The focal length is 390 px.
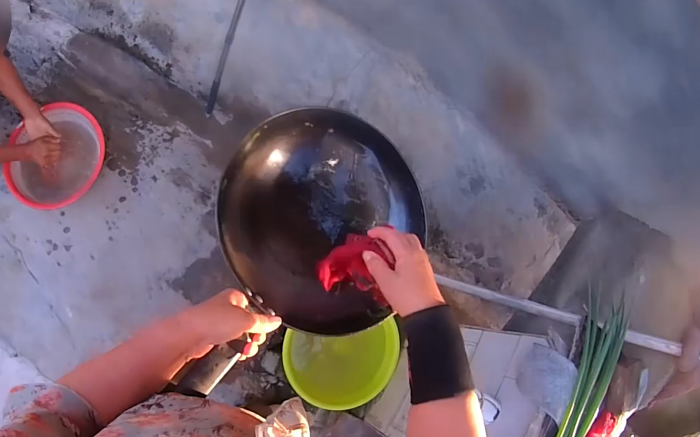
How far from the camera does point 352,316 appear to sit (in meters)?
0.51

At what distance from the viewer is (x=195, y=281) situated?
1.15 metres

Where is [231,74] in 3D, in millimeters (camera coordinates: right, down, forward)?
(-406, -516, 1279)

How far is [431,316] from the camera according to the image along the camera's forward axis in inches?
15.68

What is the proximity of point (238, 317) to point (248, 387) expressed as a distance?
91.9cm

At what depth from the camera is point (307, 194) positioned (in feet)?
1.87

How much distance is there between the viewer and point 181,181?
120.6cm

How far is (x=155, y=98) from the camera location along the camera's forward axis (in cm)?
126.1

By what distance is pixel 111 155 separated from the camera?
3.647 ft

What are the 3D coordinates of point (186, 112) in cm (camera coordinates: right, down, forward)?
(-58.3, -39.4, 130.0)

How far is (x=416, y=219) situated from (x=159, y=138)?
39.66 inches

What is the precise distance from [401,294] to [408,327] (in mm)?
37

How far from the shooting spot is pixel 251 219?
513mm

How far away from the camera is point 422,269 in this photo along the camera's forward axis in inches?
16.76

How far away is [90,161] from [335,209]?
2.939 feet

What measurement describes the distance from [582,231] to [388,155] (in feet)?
4.05

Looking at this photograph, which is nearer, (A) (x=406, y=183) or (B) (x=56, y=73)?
(A) (x=406, y=183)

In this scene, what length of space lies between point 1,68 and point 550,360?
1.66m

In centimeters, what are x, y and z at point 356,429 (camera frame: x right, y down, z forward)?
(4.4, 68.2, 114.5)
